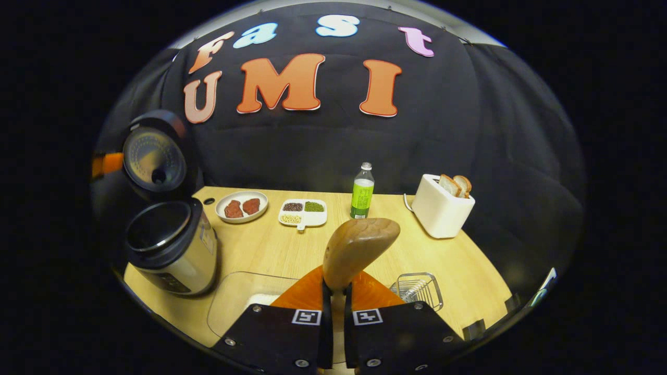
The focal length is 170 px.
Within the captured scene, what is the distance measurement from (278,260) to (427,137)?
0.76 metres

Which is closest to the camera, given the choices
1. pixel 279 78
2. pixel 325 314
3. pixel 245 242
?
pixel 325 314

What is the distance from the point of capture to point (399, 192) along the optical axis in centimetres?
76.5

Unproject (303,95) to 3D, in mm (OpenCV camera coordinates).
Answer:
(-120, -418, 535)

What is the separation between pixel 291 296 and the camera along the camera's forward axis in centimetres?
8.3

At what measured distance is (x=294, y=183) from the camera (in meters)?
0.74

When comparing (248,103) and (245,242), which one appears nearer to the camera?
(245,242)

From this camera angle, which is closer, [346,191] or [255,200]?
[255,200]

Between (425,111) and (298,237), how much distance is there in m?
0.73

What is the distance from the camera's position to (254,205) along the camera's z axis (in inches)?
22.05

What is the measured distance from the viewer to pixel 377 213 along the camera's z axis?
57.1 centimetres

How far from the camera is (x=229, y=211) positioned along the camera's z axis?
1.685ft

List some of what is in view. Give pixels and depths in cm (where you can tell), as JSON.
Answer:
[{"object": "wooden spoon", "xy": [358, 249]}, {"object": "table", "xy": [459, 260], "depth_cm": 33.4}]

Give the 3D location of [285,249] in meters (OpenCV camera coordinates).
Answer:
(-0.127, 0.171, 0.396)

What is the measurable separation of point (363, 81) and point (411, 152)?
39.7 cm

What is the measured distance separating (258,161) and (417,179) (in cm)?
73.8

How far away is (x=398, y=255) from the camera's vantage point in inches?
15.01

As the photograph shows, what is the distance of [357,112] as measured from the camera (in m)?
0.58
